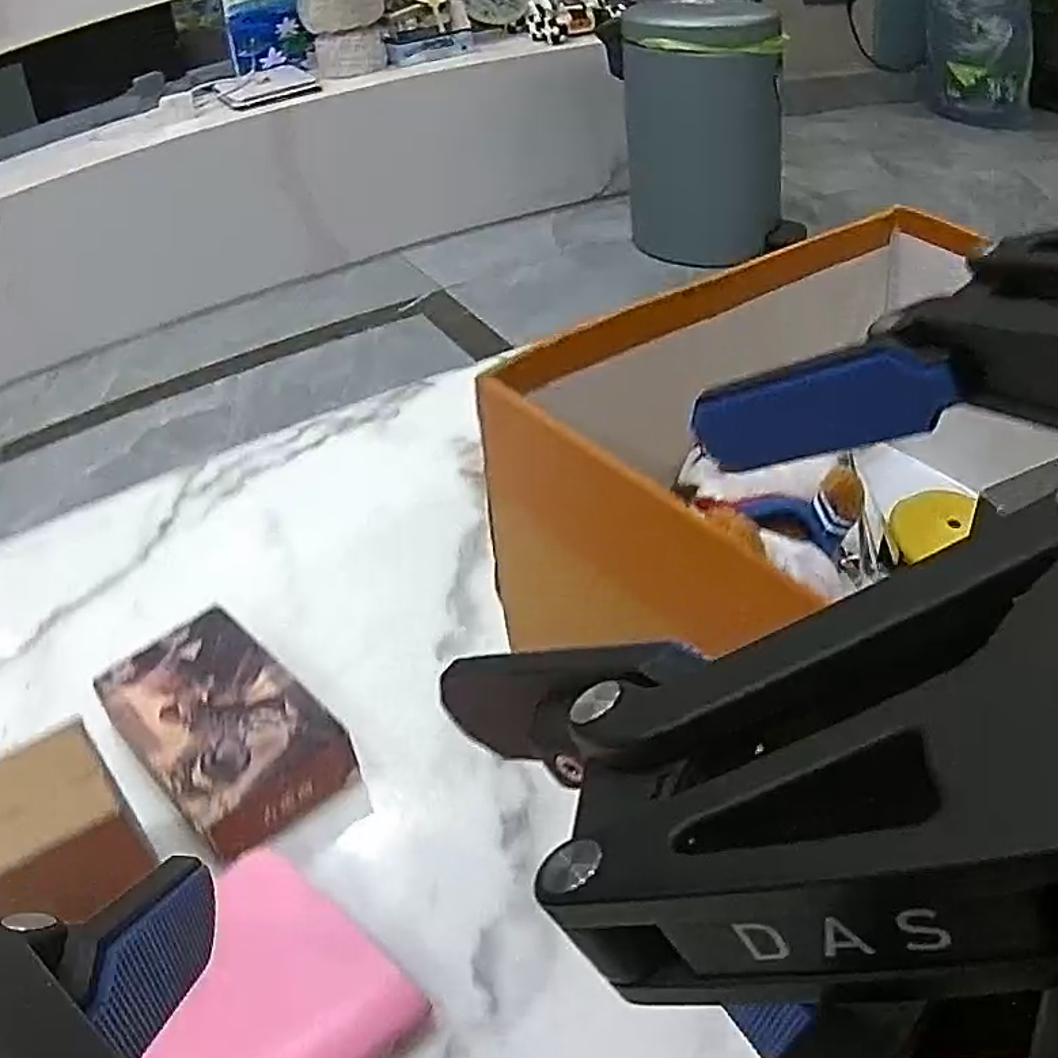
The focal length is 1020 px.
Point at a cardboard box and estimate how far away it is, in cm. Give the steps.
Position in the image: (245, 753)
Edges: (158, 780), (293, 676)
Span in the image = sqrt((293 - 158)^2 + (780 - 676)^2) = 170 px
Actual span: about 5.6 cm
Depth = focal length * actual span / span in the image = 1020 * 5.6 / 170 = 33.6 cm
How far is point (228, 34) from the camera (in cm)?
150.6
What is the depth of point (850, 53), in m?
2.011
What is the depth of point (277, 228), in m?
1.527
